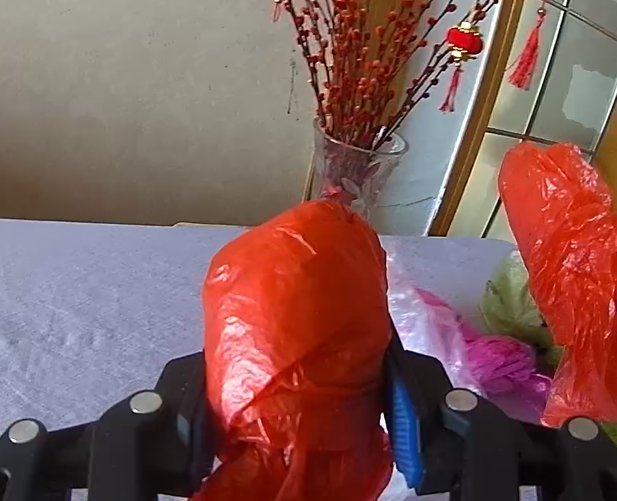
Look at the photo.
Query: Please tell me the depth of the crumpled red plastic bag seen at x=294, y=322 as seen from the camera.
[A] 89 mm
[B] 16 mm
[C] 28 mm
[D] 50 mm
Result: A
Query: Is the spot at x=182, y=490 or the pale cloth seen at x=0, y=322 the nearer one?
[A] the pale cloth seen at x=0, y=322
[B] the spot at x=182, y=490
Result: B
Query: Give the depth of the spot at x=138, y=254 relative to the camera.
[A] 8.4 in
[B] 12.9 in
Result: B
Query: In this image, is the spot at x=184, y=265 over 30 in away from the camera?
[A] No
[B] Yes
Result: A
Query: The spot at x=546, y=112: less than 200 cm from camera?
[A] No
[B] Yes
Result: B
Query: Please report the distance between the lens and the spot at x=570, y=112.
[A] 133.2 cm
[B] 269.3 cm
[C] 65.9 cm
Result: A
